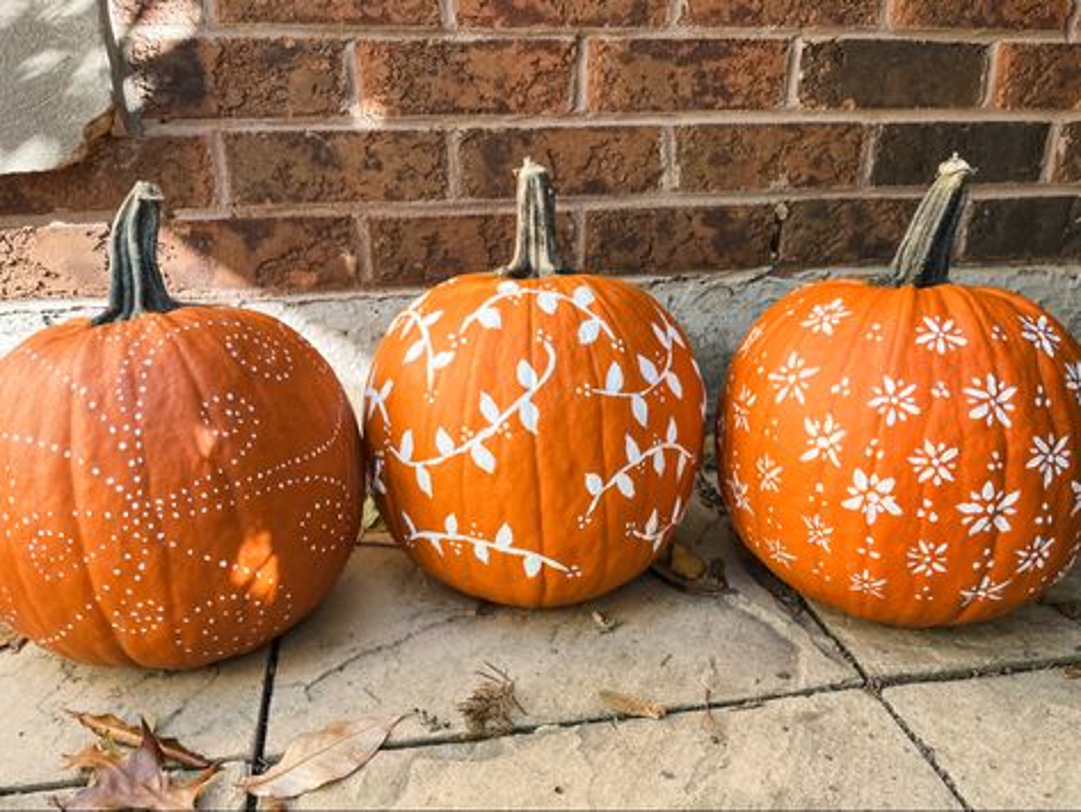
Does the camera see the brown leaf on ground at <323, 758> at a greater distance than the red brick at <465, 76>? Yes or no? No
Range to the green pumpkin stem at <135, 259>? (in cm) Roughly 104.8 cm from the viewpoint.
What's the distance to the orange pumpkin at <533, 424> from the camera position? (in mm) About 1078 mm from the camera.
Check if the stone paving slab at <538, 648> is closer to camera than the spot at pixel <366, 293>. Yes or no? Yes
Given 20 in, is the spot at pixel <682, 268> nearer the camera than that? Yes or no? No
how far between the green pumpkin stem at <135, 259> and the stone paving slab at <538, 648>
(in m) Looks like 0.427 m.
